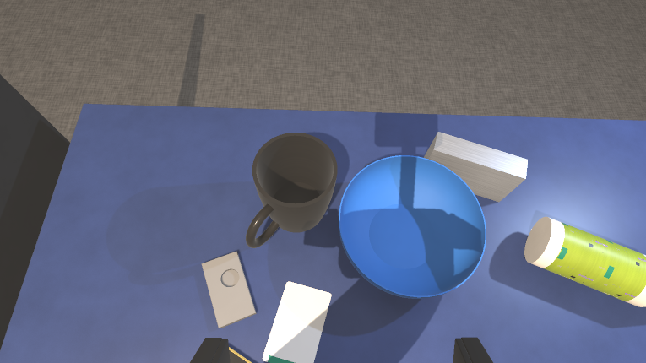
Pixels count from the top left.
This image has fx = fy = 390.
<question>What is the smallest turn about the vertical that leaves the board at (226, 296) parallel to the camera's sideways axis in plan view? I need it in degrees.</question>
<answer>68°</answer>
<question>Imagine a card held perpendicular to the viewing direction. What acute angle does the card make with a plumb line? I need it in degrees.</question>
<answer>64°</answer>
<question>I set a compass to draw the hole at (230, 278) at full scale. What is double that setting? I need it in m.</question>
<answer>0.020 m</answer>
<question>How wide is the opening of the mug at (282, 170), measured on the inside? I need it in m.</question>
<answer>0.079 m</answer>
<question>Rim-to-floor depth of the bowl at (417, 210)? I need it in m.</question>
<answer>0.054 m</answer>
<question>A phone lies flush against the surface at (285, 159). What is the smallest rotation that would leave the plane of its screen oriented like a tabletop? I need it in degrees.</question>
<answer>86°</answer>
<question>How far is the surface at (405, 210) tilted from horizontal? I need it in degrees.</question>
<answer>0°</answer>
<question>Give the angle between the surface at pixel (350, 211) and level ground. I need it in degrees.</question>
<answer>49°</answer>
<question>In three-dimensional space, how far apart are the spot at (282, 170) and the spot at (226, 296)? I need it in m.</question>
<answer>0.156 m</answer>
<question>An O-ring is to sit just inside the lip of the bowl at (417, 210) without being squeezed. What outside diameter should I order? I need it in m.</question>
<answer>0.164 m</answer>
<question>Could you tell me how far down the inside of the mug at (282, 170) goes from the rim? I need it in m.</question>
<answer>0.100 m</answer>
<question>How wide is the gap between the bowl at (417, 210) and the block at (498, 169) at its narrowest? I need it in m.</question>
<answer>0.007 m</answer>
